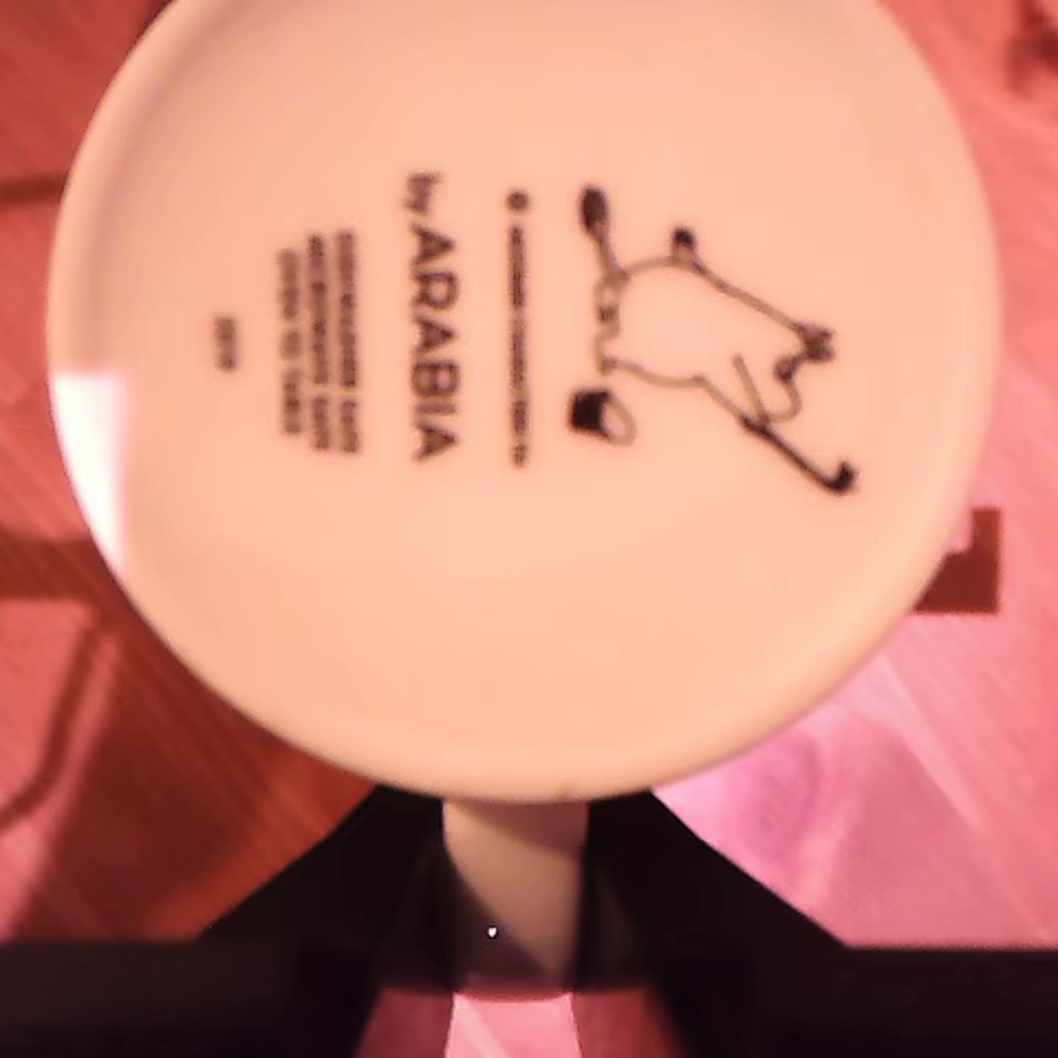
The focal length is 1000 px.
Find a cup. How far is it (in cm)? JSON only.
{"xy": [525, 353], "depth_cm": 7.7}
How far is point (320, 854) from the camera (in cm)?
9.3
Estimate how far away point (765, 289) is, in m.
0.08
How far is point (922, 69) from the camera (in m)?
0.07
